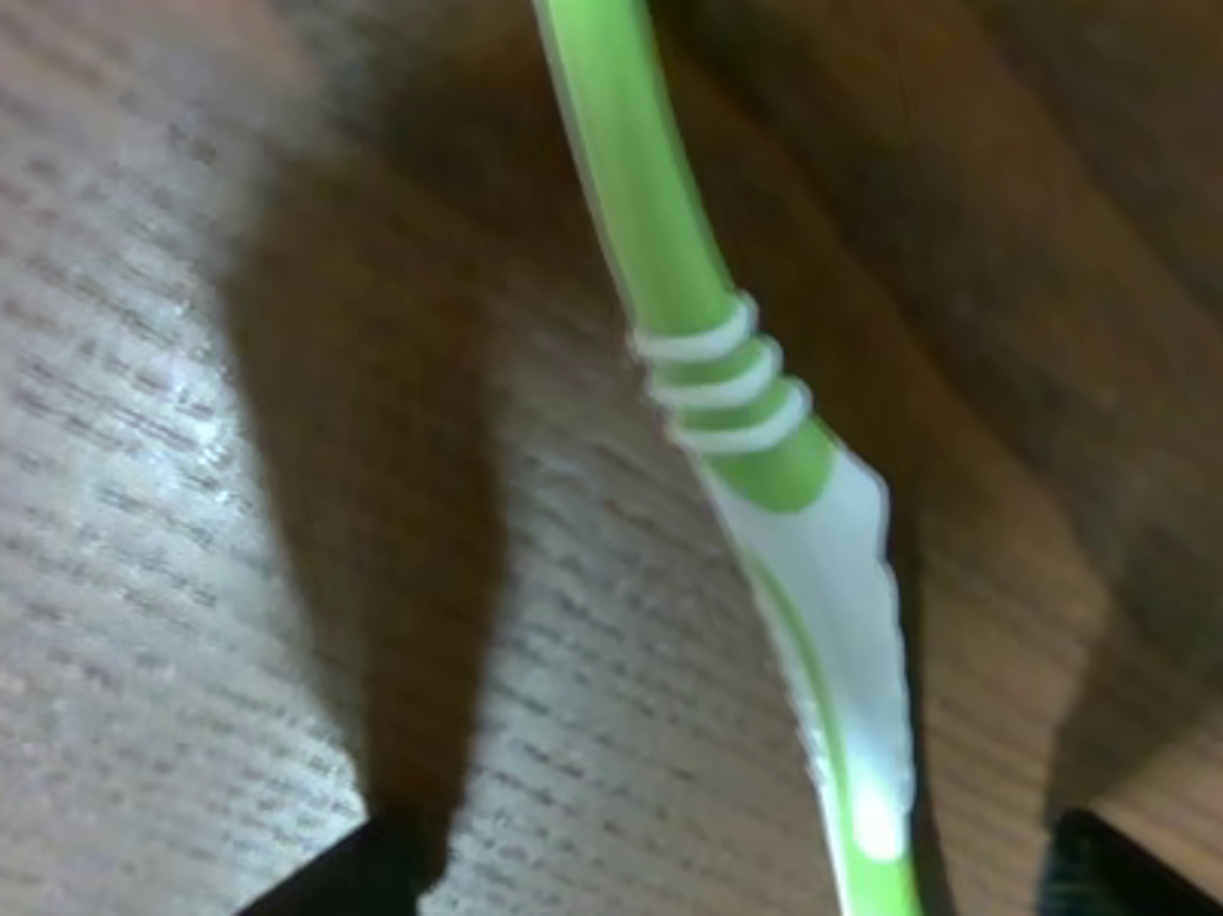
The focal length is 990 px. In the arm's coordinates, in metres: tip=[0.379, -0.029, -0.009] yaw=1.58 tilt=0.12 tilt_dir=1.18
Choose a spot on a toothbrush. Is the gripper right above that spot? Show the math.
Toothbrush: at (799, 495)
Where the gripper would land: (695, 839)
Error right in the picture ≈ 0.008 m
Error up in the picture ≈ 0.040 m
Picture right, in the arm's axes = (cos(yaw), sin(yaw)) = (cos(1.58), sin(1.58)) = (-0.009, 1.000)
Picture up, in the arm's axes = (-sin(yaw), cos(yaw)) = (-1.000, -0.009)
Move = error right × picture right + error up × picture up = 0.008 × (-0.009, 1.000) + 0.040 × (-1.000, -0.009) = (-0.040, 0.008) m
New position = tip + move = (0.379, -0.029) + (-0.040, 0.008) = (0.339, -0.021) m
Length of the move = √((-0.040)² + 0.008²) = 0.041 m
Lined up (within 0.02 m)? 0.041 ≥ 0.02, so no
